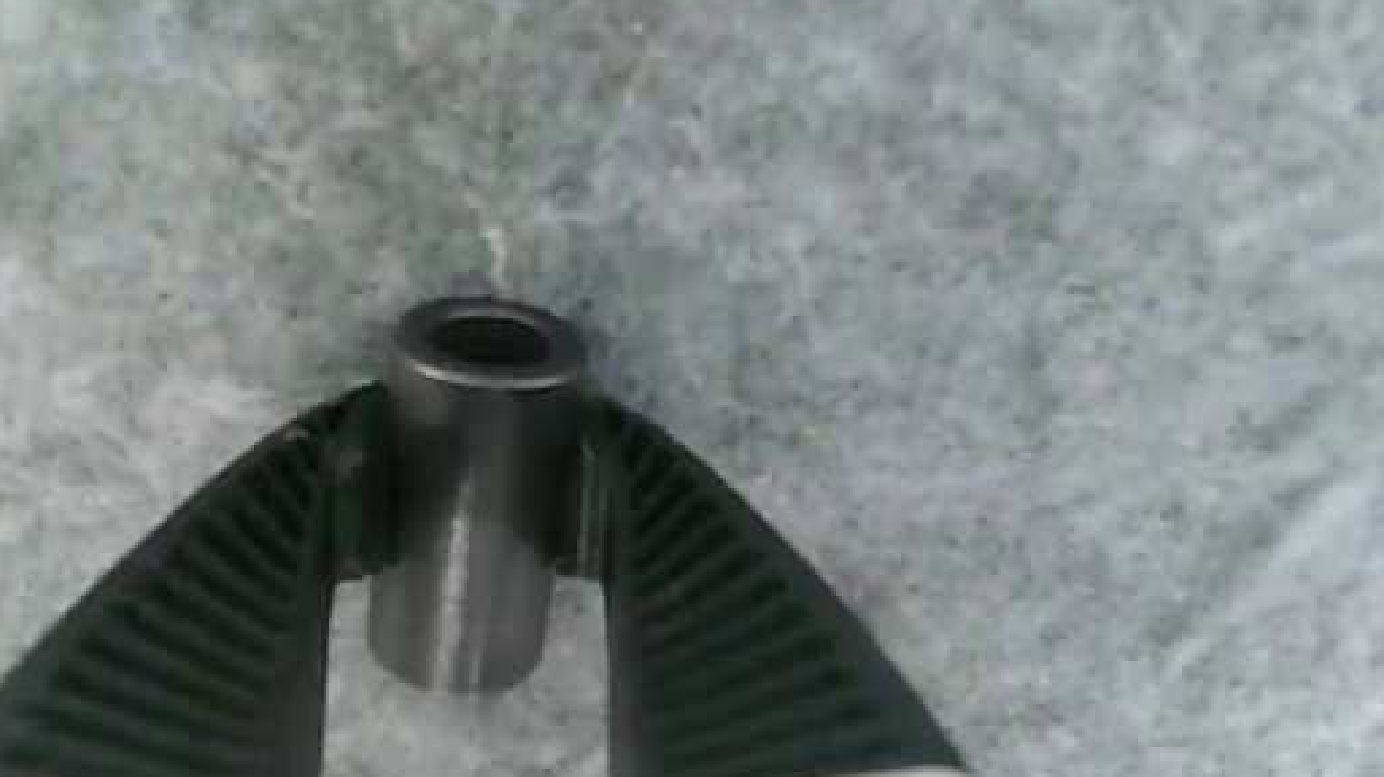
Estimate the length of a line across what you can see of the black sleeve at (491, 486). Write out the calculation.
Physical size ≈ 3.8 cm
Endpoints: (475, 693), (506, 303)
Size in pixels = √((506 − 475)² + (693 − 303)²) = 391 px
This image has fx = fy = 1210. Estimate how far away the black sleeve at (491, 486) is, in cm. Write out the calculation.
Distance = focal length × physical size ÷ size in pixels = 1210 × 3.8 ÷ 391 = 11.8 cm
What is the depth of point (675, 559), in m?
0.10
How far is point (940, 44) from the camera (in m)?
0.11
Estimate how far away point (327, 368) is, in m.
0.12
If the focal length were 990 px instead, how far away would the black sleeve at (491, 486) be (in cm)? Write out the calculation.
Distance = focal length × physical size ÷ size in pixels = 990 × 3.8 ÷ 391 = 9.6 cm
